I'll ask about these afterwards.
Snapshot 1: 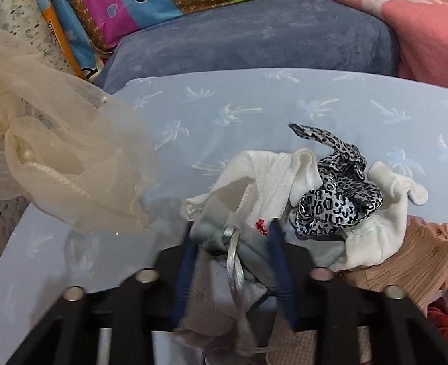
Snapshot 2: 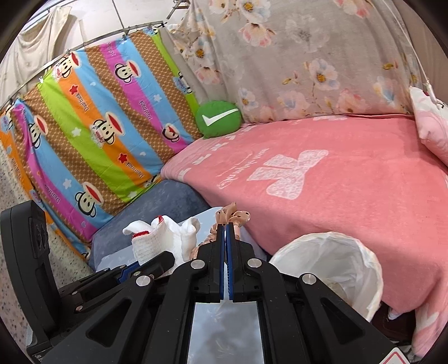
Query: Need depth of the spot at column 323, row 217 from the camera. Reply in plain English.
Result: Roughly 13.4 inches from the viewpoint.
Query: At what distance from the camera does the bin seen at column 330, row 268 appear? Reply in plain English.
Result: Estimated at 14.2 inches.
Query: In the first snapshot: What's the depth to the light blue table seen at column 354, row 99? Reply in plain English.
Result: That's 10.0 inches.
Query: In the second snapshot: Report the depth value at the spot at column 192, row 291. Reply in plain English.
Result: That's 2.5 inches.
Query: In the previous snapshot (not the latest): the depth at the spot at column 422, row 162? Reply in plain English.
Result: Depth: 7.2 inches.
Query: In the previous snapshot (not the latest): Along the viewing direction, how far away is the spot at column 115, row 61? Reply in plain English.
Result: 21.7 inches from the camera.
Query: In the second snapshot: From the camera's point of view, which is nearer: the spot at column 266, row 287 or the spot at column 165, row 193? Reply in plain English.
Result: The spot at column 266, row 287 is closer to the camera.
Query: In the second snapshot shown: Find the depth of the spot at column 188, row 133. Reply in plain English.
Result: 50.1 inches.
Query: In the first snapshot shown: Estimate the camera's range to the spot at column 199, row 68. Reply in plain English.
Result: 17.1 inches or so.
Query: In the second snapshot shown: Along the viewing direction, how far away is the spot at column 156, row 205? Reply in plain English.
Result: 35.6 inches from the camera.
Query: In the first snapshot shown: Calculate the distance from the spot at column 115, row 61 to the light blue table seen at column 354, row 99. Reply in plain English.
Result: Best guess: 22.6 inches.
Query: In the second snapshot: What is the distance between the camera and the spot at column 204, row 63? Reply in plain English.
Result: It's roughly 39.6 inches from the lens.
